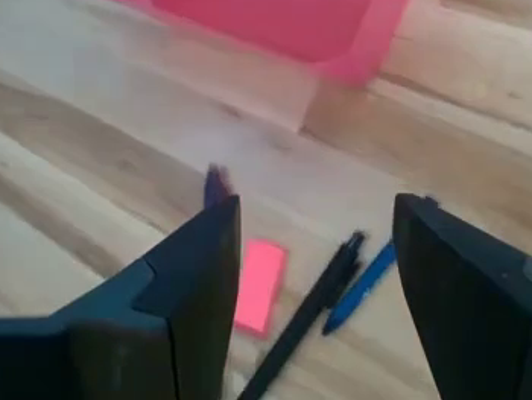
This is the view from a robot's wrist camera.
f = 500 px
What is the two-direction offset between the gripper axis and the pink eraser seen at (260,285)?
You'd go 0.7 in left and 4.5 in down.
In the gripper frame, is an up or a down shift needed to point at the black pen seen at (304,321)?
To aim directly at the black pen seen at (304,321), the end effector must shift, in its own frame, down.
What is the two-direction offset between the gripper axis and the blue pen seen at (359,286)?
You'd go 1.2 in right and 4.1 in down.
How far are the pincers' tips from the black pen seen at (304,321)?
About 6.4 in from the black pen seen at (304,321).
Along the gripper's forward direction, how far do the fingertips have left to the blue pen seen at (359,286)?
About 4.2 in.
